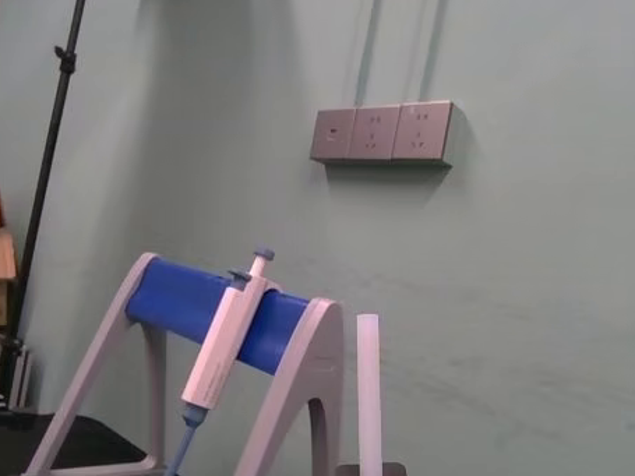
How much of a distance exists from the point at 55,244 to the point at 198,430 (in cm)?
85.6

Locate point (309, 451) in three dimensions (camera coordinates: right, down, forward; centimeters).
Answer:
(-1.4, 35.4, 88.4)

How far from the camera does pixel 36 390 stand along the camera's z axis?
62.17 inches

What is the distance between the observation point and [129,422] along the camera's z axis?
1252 mm

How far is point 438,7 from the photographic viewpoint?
0.873 metres

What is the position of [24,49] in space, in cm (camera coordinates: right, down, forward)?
(-107.2, -68.6, 210.1)

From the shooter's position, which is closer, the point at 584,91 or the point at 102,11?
the point at 584,91

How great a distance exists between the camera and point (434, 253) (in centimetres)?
79.8

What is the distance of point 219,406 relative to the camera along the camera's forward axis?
1.044 meters

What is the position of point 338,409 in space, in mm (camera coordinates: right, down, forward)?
(18, 147, 458)

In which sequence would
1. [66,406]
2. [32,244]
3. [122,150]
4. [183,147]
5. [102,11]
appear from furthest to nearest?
1. [102,11]
2. [122,150]
3. [183,147]
4. [32,244]
5. [66,406]

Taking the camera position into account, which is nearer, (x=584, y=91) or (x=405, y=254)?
(x=584, y=91)

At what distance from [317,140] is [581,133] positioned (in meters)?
0.422

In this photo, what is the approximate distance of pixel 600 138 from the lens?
675 millimetres

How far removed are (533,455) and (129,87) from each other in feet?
4.312

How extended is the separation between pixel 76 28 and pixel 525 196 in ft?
3.001

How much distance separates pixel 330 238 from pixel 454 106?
0.956ft

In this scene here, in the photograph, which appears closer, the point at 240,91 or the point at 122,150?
the point at 240,91

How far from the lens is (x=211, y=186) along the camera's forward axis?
1180 mm

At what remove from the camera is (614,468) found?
0.590 metres

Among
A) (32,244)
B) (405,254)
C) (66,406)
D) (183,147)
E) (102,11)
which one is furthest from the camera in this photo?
(102,11)

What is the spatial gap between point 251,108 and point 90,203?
2.144 feet

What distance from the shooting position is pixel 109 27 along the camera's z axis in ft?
5.322
